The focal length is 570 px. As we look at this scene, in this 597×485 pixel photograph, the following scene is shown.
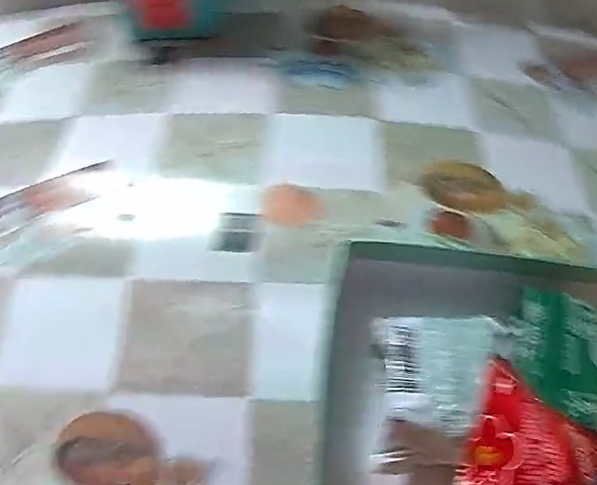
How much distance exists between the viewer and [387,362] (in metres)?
0.229

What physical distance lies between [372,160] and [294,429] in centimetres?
16.5

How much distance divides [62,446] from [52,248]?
0.110m

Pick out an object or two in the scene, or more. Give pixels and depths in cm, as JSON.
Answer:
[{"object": "green box", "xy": [341, 369], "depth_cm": 24.8}, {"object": "counter", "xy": [2, 333], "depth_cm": 25.8}]

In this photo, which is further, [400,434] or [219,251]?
[219,251]

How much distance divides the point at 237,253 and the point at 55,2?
0.313 meters

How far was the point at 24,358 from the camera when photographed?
0.251 m

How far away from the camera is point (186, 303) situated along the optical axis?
10.65 inches

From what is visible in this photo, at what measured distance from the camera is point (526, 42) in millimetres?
406

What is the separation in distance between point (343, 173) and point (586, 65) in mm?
243

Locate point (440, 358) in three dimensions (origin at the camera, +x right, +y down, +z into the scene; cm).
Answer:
(5.9, 4.8, 22.6)

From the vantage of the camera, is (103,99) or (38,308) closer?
(38,308)

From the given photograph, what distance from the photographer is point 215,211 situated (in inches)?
11.92

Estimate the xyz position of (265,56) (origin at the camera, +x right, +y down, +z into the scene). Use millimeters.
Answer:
(-25, -132, 383)

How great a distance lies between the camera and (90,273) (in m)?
0.279

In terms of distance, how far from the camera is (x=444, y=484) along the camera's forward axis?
0.220 metres

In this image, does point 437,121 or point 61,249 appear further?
point 437,121

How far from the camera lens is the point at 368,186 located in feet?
1.036
